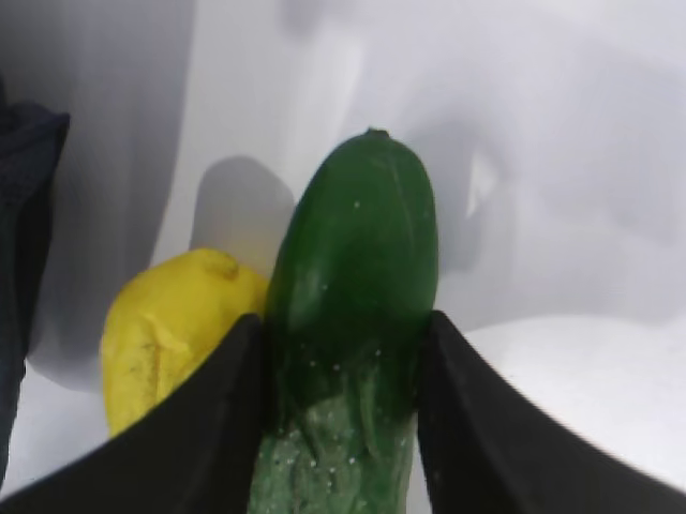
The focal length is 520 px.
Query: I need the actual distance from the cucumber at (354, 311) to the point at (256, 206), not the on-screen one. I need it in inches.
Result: about 3 inches
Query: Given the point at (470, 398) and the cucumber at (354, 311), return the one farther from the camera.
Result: the cucumber at (354, 311)
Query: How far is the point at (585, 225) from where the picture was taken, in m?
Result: about 0.12 meters
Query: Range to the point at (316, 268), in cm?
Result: about 10 centimeters
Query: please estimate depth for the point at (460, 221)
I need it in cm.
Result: about 14 centimeters
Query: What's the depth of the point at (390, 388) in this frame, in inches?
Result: about 4 inches
